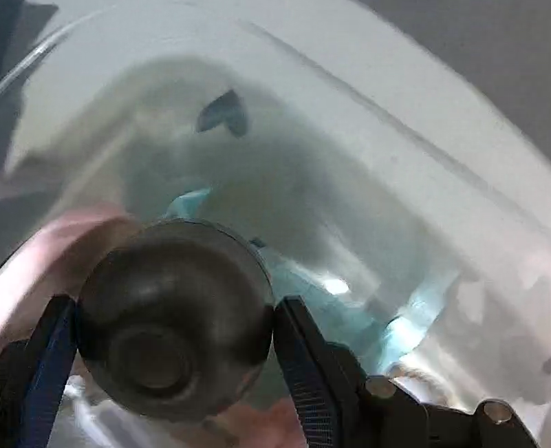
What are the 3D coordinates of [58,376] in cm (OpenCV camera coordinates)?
(-5.0, 3.8, 8.9)

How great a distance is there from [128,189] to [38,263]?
122 millimetres

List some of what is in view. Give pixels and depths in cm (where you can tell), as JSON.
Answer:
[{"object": "teal packet", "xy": [318, 294]}, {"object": "pink toy", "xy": [29, 274], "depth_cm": 10.1}]

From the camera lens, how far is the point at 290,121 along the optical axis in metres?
0.23

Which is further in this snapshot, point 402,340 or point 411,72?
point 411,72

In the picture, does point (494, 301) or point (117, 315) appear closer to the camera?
point (117, 315)

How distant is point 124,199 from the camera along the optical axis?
0.22 m

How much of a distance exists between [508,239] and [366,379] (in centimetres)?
18.5

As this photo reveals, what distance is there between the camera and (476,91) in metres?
0.24

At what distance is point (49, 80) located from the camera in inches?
8.92

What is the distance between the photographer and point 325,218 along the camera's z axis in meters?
0.22

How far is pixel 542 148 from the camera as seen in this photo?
0.780 feet

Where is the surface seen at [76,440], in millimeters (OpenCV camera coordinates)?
(-89, 108, 170)

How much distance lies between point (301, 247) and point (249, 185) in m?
0.04

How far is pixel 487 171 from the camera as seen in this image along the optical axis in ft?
0.76

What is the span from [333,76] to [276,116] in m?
0.04

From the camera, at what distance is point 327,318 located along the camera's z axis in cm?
18.3

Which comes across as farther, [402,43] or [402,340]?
[402,43]
